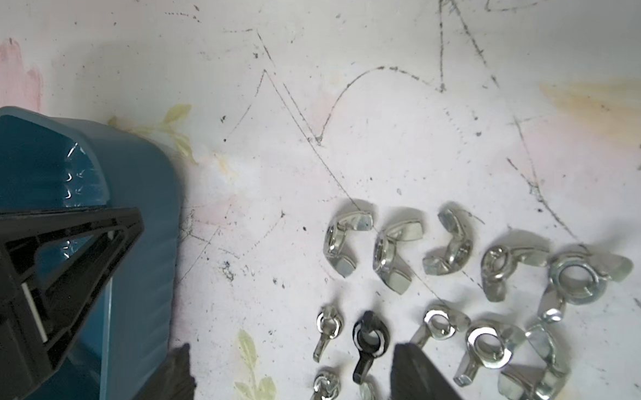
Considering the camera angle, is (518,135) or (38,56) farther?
(38,56)

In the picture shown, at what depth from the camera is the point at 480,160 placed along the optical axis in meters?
0.18

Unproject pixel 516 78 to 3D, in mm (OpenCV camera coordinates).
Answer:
(88, -53, 171)

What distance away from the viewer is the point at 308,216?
0.23 meters

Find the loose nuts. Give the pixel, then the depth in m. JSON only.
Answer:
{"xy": [433, 328], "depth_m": 0.206}

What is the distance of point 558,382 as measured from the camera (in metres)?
0.18

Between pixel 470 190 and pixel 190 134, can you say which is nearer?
pixel 470 190

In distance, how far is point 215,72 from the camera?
0.23 m

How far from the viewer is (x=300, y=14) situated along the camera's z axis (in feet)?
0.67

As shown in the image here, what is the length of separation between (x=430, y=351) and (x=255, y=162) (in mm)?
142

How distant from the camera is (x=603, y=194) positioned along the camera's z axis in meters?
0.17

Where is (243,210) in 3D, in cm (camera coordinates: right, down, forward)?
(-5.3, 0.5, 24.6)

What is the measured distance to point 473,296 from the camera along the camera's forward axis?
0.649 feet

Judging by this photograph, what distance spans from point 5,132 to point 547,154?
13.73 inches

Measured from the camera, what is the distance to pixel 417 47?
18.4 cm

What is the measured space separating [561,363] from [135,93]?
302 millimetres

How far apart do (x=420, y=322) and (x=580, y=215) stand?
9.0 cm

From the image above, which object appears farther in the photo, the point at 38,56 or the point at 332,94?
the point at 38,56
